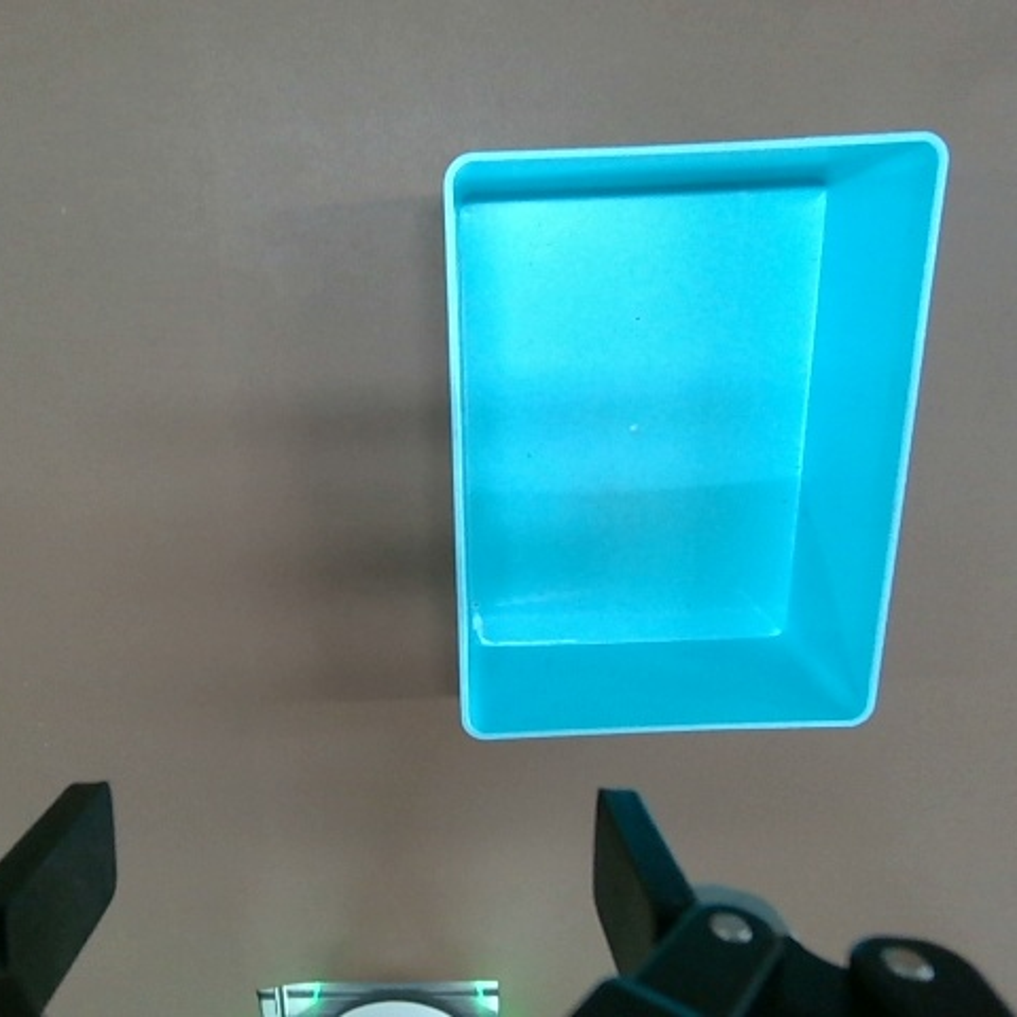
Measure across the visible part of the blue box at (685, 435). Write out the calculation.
True size ≈ 26.0 cm
Edge pixels: (454, 443), (912, 428)
Size in pixels = √((912 − 454)² + (443 − 428)²) = 458 px
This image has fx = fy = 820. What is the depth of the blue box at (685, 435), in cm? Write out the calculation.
Depth = focal length × true size / size in pixels = 820 × 26.0 / 458 = 46.6 cm
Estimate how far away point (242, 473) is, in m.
0.54
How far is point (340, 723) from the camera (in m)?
0.60
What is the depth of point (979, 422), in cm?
52.9
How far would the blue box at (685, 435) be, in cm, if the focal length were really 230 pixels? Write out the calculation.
Depth = focal length × true size / size in pixels = 230 × 26.0 / 458 = 13.1 cm
